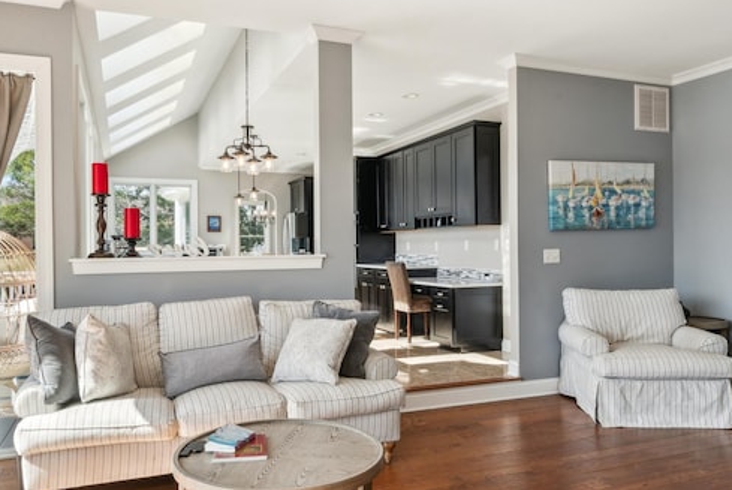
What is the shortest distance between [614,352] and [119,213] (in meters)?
8.19

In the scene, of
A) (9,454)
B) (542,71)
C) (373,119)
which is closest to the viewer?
(9,454)

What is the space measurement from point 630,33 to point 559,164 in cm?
110

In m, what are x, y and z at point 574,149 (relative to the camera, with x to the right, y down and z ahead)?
(1.75, -0.81, 4.90)

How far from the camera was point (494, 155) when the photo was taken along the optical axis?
617 cm

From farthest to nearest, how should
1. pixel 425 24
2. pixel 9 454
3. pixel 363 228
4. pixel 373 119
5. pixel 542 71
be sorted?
1. pixel 363 228
2. pixel 373 119
3. pixel 542 71
4. pixel 425 24
5. pixel 9 454

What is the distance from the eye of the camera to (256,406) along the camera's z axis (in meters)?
2.88

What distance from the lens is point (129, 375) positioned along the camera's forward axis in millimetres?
2994

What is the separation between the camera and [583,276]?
4923mm

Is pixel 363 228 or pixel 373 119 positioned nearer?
pixel 373 119

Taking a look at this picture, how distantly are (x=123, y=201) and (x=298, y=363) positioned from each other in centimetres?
741

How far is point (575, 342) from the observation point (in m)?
4.26

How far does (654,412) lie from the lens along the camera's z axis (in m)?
3.89

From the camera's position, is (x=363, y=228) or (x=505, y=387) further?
(x=363, y=228)

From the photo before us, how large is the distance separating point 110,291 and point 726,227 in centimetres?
475

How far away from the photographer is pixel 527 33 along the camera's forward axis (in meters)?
4.15

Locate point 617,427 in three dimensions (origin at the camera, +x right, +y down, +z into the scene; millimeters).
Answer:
(1656, 1203, 3870)

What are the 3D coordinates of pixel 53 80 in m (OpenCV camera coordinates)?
(-1.87, -0.99, 3.42)

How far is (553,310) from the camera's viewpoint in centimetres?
478

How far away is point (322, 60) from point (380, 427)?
2.45 metres

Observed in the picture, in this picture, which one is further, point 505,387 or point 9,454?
point 505,387

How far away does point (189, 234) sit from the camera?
1004 cm

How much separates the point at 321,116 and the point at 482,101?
2.65 meters
